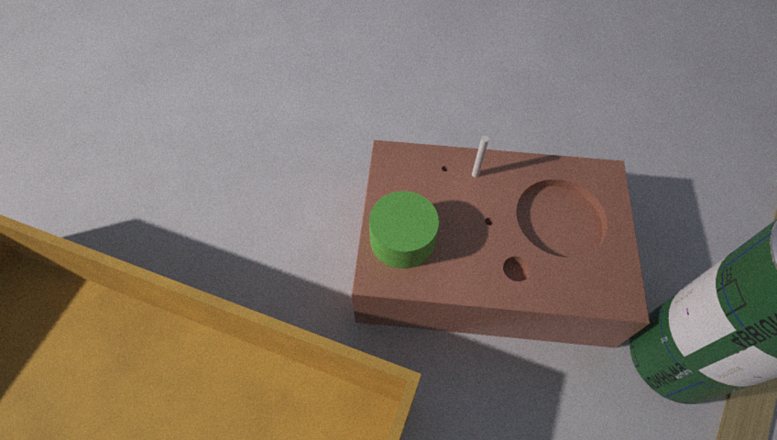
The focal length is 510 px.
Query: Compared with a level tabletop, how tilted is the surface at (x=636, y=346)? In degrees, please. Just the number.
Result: 90
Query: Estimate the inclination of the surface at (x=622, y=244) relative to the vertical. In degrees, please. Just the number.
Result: 90
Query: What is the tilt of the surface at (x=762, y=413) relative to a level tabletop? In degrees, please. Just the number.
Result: 0
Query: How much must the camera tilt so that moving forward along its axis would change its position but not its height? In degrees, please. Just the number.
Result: 60
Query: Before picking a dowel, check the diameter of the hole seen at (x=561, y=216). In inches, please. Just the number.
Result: 2
